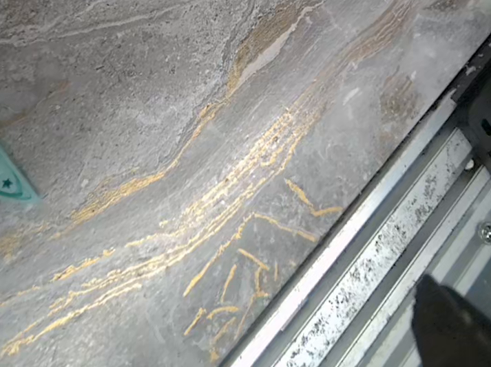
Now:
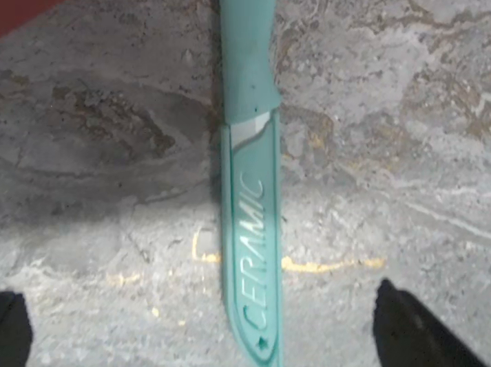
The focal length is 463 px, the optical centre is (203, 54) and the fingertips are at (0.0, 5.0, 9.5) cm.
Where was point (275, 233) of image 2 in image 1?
out of view
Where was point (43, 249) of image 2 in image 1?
out of view
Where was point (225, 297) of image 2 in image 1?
out of view
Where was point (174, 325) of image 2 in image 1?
out of view
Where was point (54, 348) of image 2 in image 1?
out of view
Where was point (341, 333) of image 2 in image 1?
[67, 142]
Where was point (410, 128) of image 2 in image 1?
out of view
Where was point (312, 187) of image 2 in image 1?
out of view
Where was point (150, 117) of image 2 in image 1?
out of view
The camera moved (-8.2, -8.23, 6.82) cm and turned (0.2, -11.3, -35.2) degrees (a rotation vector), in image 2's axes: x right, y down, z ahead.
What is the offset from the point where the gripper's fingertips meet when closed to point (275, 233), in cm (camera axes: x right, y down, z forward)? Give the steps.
Same point in image 1: out of view, so can't triangulate
Estimated depth ≈ 15.2 cm
Right of the camera ≈ 2.3 cm
Down from the camera ≈ 5.5 cm
From the fingertips = (right, down, depth) - fingertips = (2.3, 5.5, 15.2) - (0.0, 5.0, 9.5) = (2.3, 0.5, 5.7) cm
Would closing now pinch that exact spot? no
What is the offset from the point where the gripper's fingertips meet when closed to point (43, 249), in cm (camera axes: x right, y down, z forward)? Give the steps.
Same point in image 1: out of view, so can't triangulate
Estimated depth ≈ 14.6 cm
Right of the camera ≈ -5.1 cm
Down from the camera ≈ 5.8 cm
From the fingertips = (right, down, depth) - fingertips = (-5.1, 5.8, 14.6) - (0.0, 5.0, 9.5) = (-5.1, 0.8, 5.1) cm
Would closing now pinch that exact spot? no
